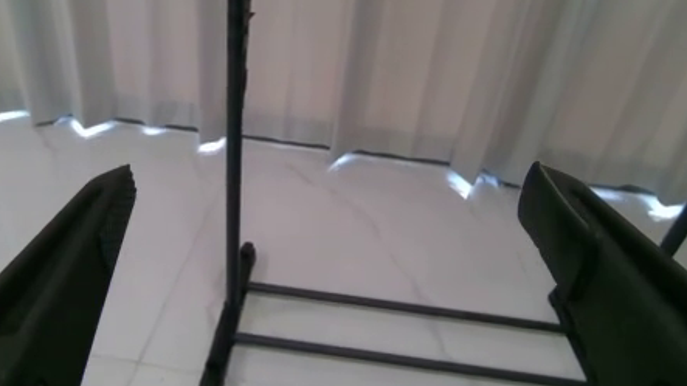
<question>How far is it from point <327, 124> over to point <453, 299> in inches? Number only.</question>
<answer>27.4</answer>
<question>Depth-wise, how much farther is point <419, 224> than point <166, 250> in inches? Number only.</question>
<answer>9.9</answer>
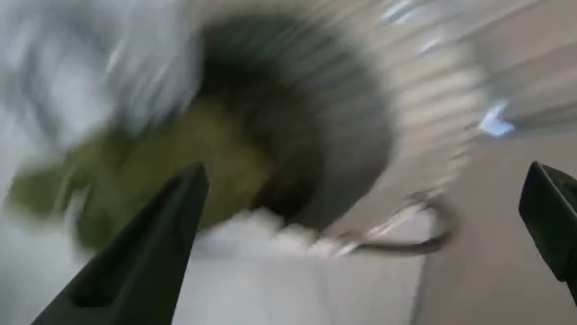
<question>How far is it from point <543, 283> over to point <400, 92> in inches? Number only.</question>
<answer>22.4</answer>
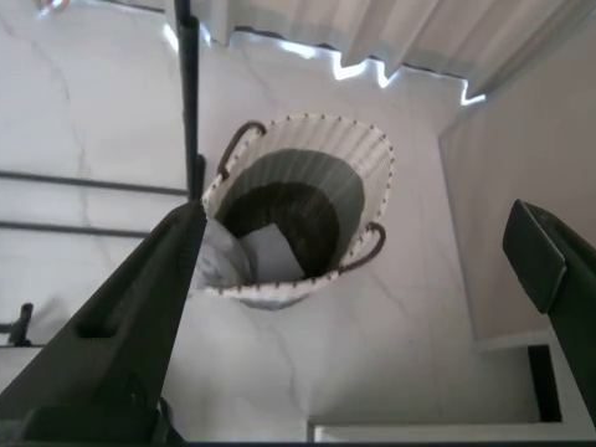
<question>How far is it from point <70, 130> over to point <266, 21> in inches? Number only.</question>
<answer>29.3</answer>
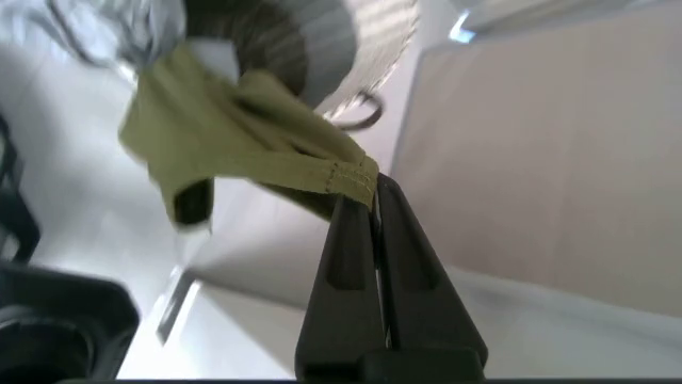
<question>How far is it from point <598, 251> over to point <474, 238> in inches? Number only.</question>
<answer>11.1</answer>
